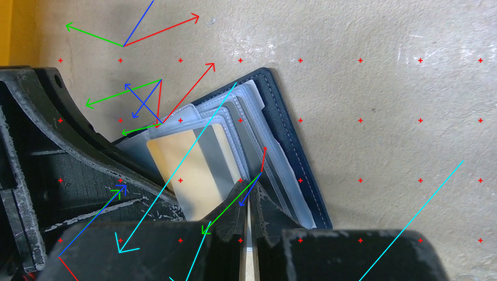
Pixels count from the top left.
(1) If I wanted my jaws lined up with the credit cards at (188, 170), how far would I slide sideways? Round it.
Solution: left 4 centimetres
